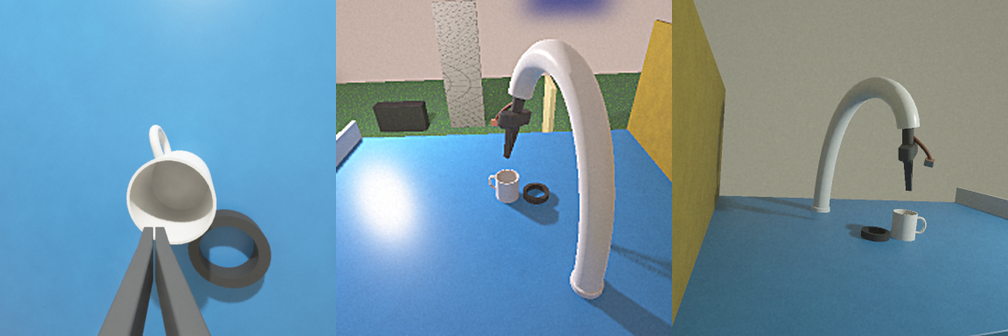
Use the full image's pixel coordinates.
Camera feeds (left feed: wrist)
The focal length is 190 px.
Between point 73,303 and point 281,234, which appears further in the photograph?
point 73,303

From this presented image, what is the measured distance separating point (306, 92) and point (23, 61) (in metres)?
0.414

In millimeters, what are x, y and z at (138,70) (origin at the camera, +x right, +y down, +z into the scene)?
(-43, -139, 270)

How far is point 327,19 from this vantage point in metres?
0.230

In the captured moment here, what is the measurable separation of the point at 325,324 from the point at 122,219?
32.1 cm

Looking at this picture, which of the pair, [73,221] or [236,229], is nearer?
[236,229]

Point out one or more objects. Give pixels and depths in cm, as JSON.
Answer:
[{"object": "mug", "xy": [172, 192], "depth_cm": 28.5}]

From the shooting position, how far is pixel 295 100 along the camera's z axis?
0.808 feet

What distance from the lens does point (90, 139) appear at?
0.977 ft

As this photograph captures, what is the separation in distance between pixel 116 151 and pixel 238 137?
0.178 m

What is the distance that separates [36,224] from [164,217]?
0.862 ft

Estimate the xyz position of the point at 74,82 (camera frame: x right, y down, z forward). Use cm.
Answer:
(-14.7, -13.4, 28.8)

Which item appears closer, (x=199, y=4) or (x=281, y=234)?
(x=199, y=4)

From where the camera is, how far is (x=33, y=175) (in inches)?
12.84

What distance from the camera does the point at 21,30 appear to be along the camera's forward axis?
0.289m

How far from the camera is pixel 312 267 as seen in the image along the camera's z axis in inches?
10.75

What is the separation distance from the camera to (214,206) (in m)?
0.185

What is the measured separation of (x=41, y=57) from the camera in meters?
0.290
